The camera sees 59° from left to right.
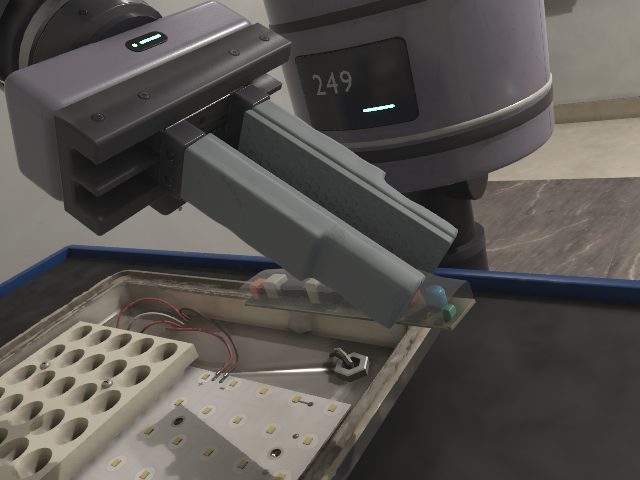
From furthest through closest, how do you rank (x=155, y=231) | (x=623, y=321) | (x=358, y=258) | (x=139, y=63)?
1. (x=155, y=231)
2. (x=623, y=321)
3. (x=139, y=63)
4. (x=358, y=258)

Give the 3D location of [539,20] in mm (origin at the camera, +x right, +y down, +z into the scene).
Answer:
(252, -252, 655)

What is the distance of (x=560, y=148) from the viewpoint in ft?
10.366

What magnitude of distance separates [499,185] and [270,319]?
9.046 feet

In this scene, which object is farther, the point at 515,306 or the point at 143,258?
the point at 143,258

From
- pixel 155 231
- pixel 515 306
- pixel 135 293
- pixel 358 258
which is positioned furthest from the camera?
pixel 155 231

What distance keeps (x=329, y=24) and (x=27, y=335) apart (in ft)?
1.402

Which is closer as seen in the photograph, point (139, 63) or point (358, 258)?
point (358, 258)

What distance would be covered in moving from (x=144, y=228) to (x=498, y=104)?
55.13 inches

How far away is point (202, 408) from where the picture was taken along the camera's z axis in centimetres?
29.5

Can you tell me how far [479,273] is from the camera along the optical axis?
0.358 meters

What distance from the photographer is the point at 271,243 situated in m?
0.208

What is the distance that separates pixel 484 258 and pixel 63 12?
73.1 centimetres

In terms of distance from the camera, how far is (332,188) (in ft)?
0.745

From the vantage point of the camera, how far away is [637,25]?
308.1 cm

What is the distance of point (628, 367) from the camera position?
269 millimetres

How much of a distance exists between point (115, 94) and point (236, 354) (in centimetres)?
17.2

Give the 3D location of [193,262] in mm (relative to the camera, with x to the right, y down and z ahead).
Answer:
(-113, 20, 510)

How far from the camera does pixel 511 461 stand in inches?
9.39

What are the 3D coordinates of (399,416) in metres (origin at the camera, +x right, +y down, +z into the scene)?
(0.039, 0.086, 0.279)

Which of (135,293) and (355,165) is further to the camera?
(135,293)

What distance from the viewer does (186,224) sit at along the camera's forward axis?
194.9 centimetres

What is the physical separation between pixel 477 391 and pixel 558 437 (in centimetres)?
4.5
